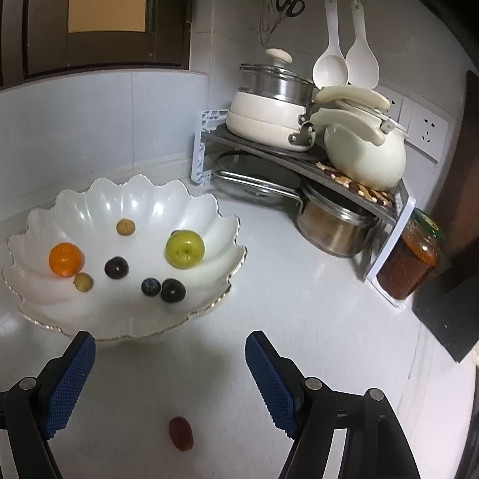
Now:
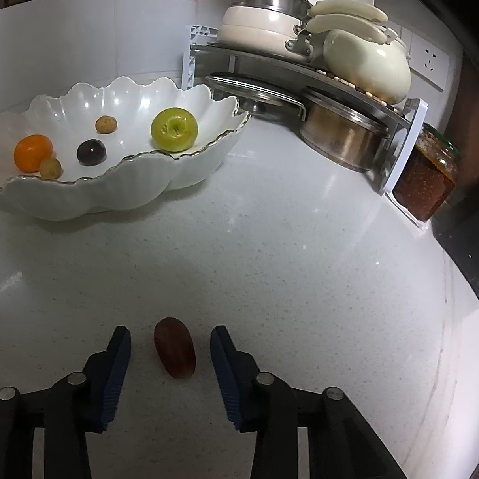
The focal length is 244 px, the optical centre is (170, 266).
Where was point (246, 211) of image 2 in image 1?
[237, 327]
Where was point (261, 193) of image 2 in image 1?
[251, 307]
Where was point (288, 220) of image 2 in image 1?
[269, 333]
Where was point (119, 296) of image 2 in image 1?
[145, 399]
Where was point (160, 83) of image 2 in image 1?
[172, 187]
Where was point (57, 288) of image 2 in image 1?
[102, 390]
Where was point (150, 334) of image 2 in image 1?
[166, 424]
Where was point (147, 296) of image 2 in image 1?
[164, 399]
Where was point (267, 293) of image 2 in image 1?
[243, 396]
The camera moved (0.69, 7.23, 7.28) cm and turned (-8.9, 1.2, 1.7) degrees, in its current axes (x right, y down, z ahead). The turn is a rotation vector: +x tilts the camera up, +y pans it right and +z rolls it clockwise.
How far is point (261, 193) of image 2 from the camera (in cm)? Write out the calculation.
In image 1: (251, 307)
Lens distortion: too large to triangulate
Depth ≈ 21.4 cm
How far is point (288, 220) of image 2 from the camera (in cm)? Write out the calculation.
In image 1: (269, 333)
Lens distortion: too large to triangulate
Depth ≈ 19.2 cm
